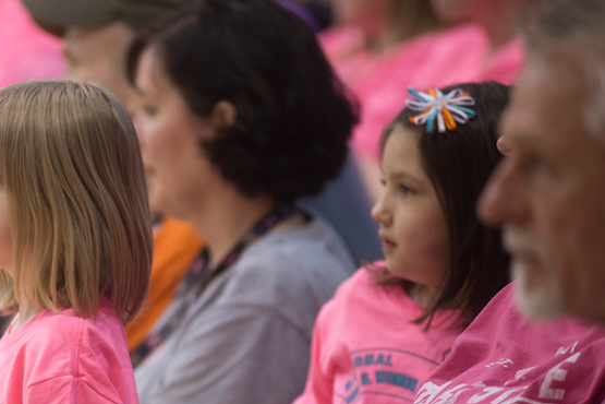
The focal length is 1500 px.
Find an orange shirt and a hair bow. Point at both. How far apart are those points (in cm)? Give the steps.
Orange shirt: at (165, 273), depth ~ 187.3 cm
Hair bow: at (440, 108), depth ~ 136.8 cm
Offset across the image ~ 28.1 cm
Depth offset = 187.3 - 136.8 = 50.5 cm
Total distance = sqrt(offset across the image**2 + depth offset**2) = sqrt(28.1**2 + 50.5**2) = 57.8 cm
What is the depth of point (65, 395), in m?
1.262
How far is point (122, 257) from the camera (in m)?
1.332
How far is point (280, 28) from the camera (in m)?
1.726
